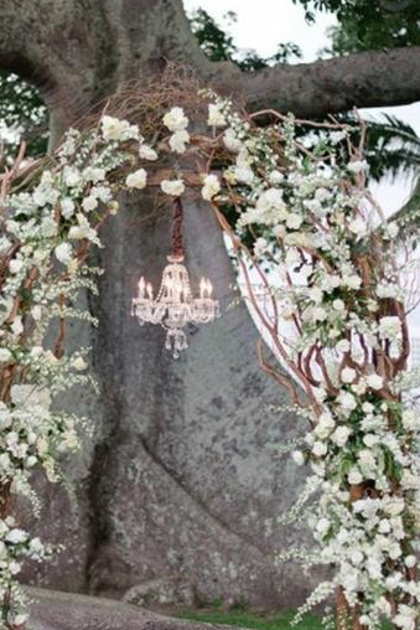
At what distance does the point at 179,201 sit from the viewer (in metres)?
7.33

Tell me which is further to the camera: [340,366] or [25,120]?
[25,120]

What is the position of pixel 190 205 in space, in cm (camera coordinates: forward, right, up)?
(1181, -18, 98)

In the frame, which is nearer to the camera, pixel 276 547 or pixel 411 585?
pixel 411 585

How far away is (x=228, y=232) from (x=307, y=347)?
0.64 metres

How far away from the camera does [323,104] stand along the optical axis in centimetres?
1138

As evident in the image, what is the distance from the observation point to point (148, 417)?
1145 cm

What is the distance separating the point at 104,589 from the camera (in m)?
11.0

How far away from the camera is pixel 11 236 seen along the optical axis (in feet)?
20.1

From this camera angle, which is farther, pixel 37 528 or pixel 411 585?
pixel 37 528

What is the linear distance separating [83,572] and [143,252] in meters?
2.78

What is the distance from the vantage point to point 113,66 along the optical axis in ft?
37.9

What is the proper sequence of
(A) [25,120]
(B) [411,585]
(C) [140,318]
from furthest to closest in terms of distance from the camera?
1. (A) [25,120]
2. (C) [140,318]
3. (B) [411,585]

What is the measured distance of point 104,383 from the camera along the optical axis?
11361 mm

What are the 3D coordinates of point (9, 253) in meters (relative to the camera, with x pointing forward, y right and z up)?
(6.03, -0.92, 0.28)

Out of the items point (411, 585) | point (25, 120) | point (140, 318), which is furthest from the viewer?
point (25, 120)

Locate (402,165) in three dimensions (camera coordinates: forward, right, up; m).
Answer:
(17.83, 2.58, 2.01)

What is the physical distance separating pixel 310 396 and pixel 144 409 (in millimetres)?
5540

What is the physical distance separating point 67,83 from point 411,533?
21.8 feet

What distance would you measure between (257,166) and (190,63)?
563cm

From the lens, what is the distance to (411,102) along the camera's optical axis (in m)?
11.5

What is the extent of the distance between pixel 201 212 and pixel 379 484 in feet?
21.0

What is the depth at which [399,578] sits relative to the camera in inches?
224
